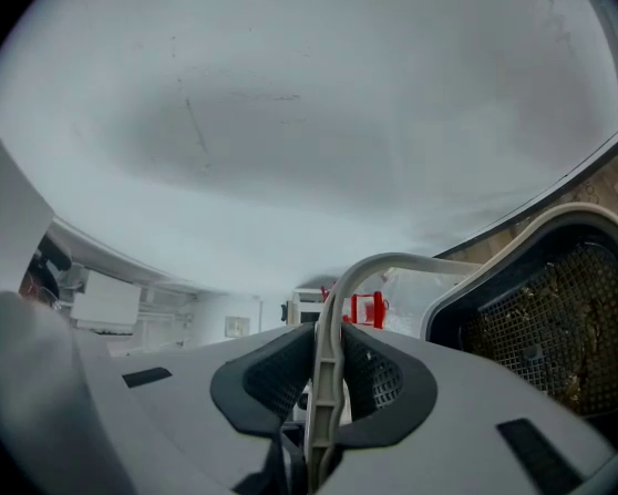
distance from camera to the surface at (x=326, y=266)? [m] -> 0.795
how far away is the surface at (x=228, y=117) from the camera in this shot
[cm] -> 18.0
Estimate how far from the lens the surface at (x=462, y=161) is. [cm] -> 20.4
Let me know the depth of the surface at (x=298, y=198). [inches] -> 13.5
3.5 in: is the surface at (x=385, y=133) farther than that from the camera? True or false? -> True
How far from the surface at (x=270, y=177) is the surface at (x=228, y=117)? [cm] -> 12.4
